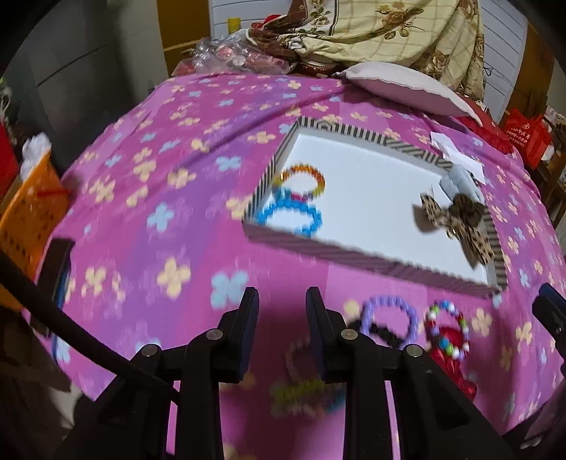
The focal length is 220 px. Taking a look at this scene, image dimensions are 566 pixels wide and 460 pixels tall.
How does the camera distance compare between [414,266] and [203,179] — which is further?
[203,179]

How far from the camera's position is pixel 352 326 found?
0.173 m

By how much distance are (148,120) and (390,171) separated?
1.831 feet

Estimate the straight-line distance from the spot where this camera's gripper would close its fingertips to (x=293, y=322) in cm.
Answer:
6.9

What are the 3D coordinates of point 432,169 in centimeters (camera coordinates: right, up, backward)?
(26.2, 11.9, -30.3)

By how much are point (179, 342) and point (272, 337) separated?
88mm

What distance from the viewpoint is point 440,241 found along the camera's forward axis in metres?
0.231

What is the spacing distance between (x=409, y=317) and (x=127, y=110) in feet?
5.535

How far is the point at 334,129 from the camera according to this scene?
31.7 cm

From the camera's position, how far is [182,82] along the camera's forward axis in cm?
51.5

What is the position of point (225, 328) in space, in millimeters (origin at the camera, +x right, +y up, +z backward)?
(-25, -39, -85)

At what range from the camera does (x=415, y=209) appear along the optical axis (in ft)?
0.850

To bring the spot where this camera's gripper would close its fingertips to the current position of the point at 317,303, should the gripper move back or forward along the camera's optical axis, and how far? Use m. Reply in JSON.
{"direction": "back", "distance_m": 0.029}

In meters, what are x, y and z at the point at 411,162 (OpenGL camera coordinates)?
(0.220, 0.129, -0.310)

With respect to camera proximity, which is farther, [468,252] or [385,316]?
[468,252]

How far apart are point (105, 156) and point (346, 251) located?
1.680 feet

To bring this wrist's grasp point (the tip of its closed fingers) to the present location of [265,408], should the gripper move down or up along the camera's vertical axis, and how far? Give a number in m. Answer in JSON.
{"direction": "down", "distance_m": 0.108}

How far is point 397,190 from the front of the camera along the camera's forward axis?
0.277 m

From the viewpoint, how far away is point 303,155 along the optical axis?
1.012 feet

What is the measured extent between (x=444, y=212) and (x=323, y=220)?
16.6cm

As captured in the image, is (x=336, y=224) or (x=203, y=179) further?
(x=203, y=179)

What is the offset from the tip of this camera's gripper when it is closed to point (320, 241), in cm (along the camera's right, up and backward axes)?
(3.2, 3.1, -5.7)

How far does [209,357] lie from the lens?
2.54 inches

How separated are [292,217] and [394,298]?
140 mm

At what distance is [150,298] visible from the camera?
188mm

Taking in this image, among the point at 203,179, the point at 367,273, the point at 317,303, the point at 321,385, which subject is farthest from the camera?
the point at 203,179

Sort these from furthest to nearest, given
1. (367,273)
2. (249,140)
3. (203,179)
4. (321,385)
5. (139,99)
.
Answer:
(139,99), (249,140), (203,179), (367,273), (321,385)
